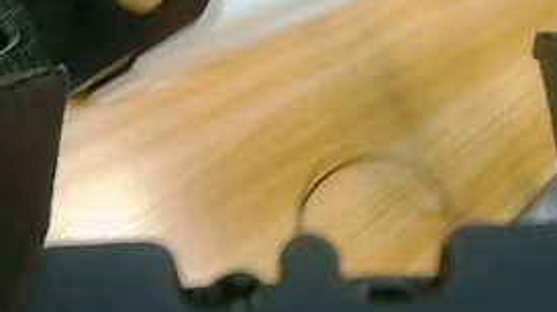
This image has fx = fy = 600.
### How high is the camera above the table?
It's 375 millimetres up.

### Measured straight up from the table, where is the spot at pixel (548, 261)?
It's 347 millimetres up.

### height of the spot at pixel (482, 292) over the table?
It's 344 millimetres up.

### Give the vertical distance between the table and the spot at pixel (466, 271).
It's 343 millimetres up.

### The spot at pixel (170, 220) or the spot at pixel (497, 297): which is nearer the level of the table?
The spot at pixel (170, 220) is lower.

